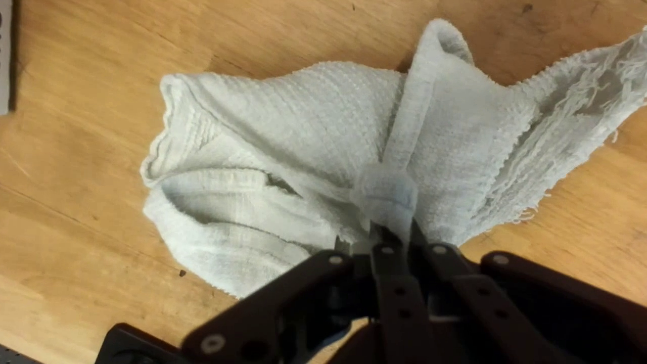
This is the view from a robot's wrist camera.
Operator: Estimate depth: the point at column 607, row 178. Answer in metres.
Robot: 0.242 m
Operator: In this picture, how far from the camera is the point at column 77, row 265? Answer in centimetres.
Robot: 29.2 cm
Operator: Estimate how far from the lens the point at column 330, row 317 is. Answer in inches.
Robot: 4.8 in
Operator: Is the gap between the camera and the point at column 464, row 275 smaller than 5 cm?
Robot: no
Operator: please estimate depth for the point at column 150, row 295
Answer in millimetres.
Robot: 295 mm
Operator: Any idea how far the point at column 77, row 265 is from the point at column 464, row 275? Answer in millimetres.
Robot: 302 mm
